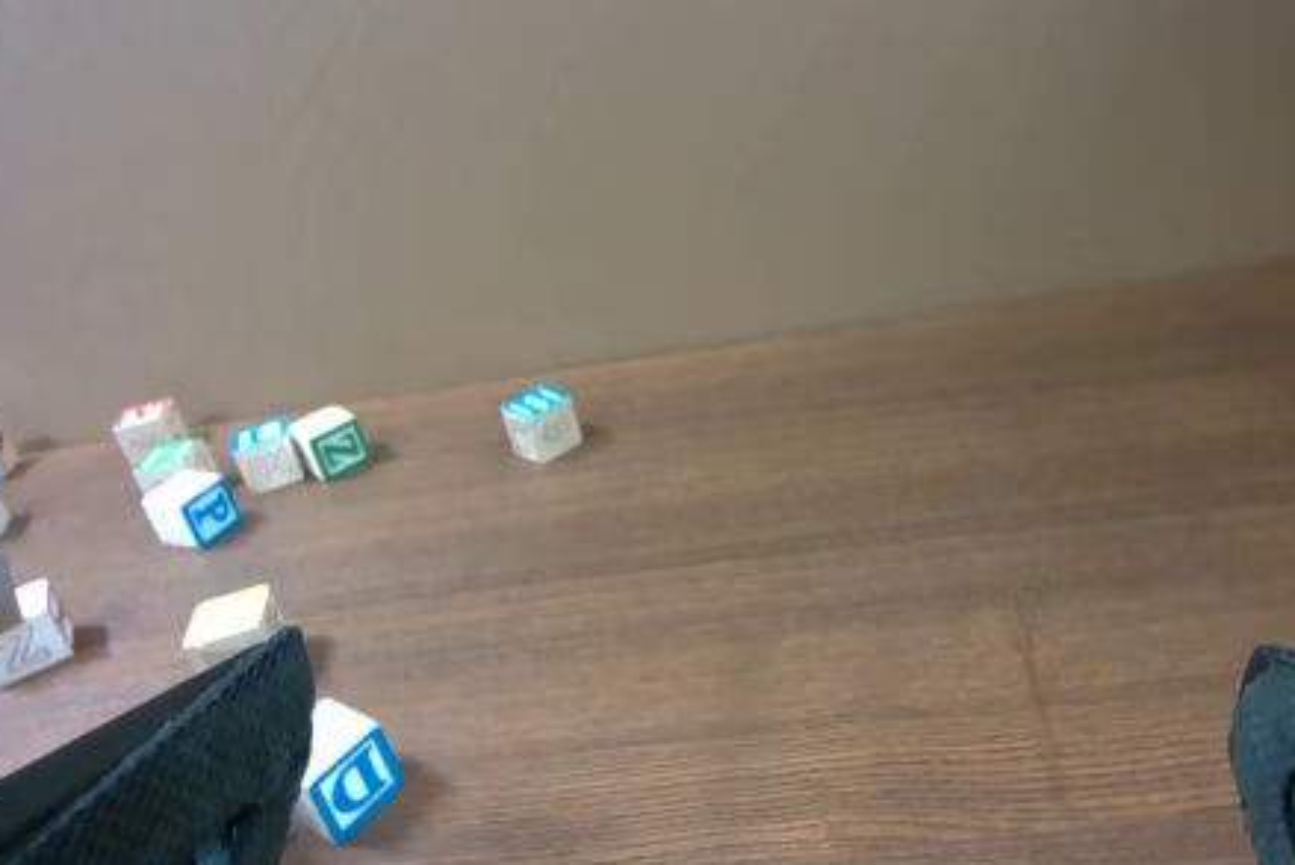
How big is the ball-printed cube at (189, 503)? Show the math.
True size ≈ 4.2 cm
Edge pixels: (176, 476), (211, 545)
Apparent size = √((211 − 176)² + (545 − 476)²) = 77 px
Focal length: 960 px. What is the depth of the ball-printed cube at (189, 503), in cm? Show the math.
Distance from the camera = focal length × true size / apparent size = 960 × 4.2 / 77 = 52.4 cm
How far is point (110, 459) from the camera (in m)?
0.618
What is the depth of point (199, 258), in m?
0.609
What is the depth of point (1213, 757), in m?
0.296
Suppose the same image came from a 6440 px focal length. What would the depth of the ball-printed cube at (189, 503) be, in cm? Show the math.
Distance from the camera = focal length × true size / apparent size = 6440 × 4.2 / 77 = 351.3 cm
